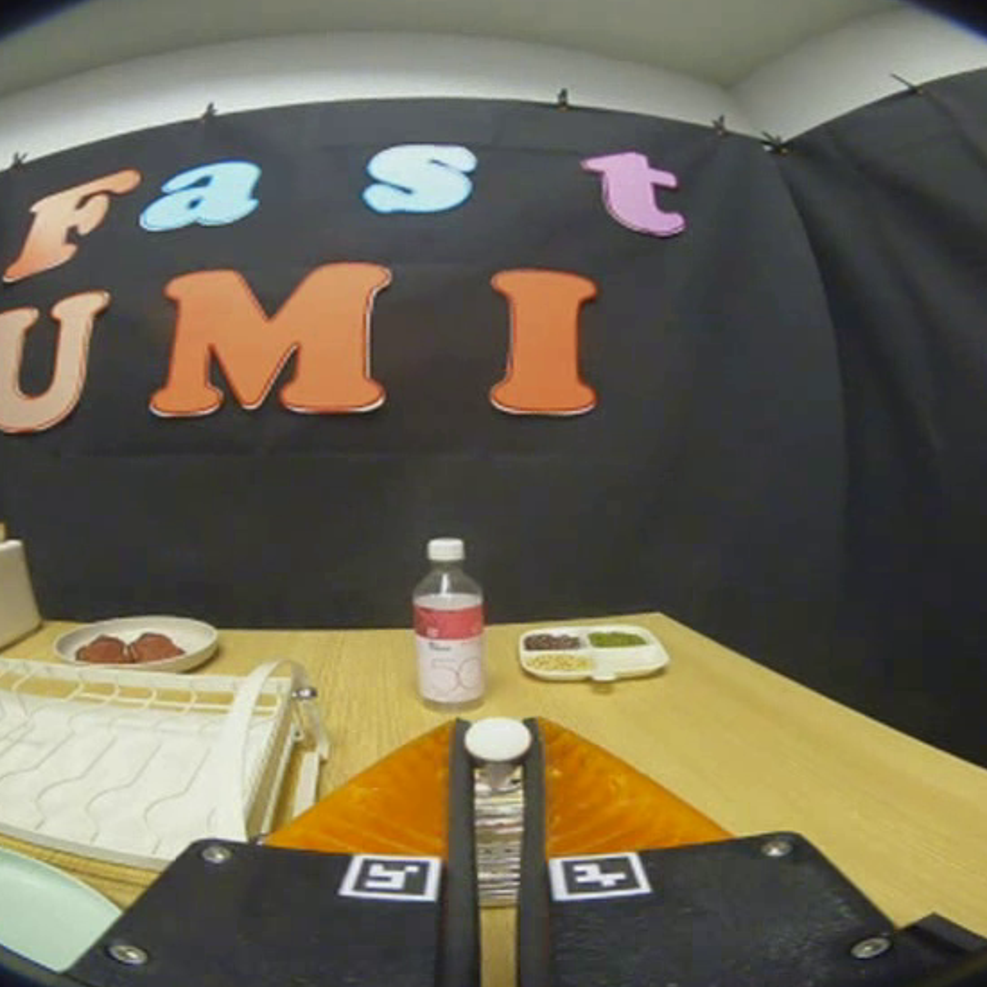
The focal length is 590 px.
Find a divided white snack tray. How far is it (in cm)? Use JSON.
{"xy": [593, 650], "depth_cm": 62.0}
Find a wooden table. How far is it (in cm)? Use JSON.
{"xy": [838, 790], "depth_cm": 30.1}
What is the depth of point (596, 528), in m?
0.85
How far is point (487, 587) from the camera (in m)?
0.83
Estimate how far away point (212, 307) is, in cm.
76.3
